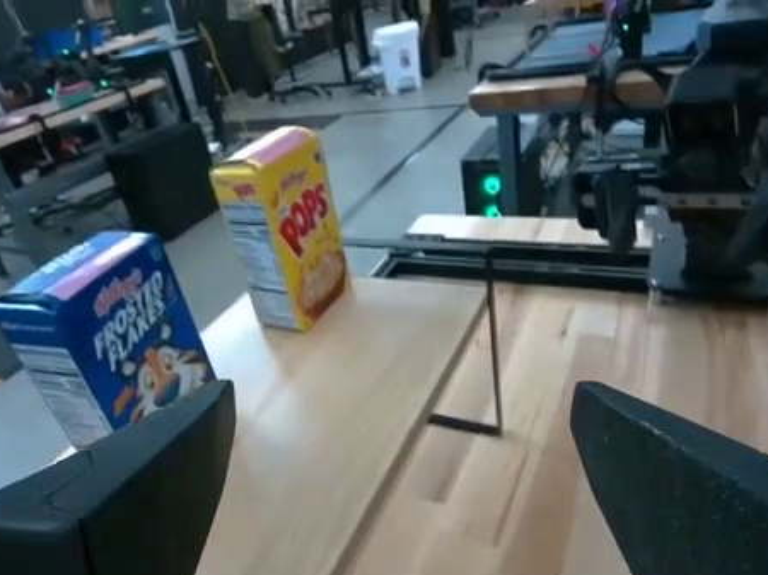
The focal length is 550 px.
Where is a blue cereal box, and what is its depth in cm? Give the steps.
Position in the image: (93, 318)
Edge pixels: (32, 379), (180, 291)
Apparent span = sqrt((180 - 32)**2 + (379 - 291)**2) = 172 px
True span ~ 7.9 cm
Depth = focal length * true span / apparent span = 550 * 7.9 / 172 = 25.3 cm
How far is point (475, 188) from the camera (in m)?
2.253
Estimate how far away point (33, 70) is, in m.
3.231
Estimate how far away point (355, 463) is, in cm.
28.4
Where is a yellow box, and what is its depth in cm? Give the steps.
Position in the image: (272, 181)
Edge pixels: (258, 141), (317, 317)
Apparent span = sqrt((317 - 258)**2 + (317 - 141)**2) = 186 px
True span ~ 12.8 cm
Depth = focal length * true span / apparent span = 550 * 12.8 / 186 = 37.8 cm
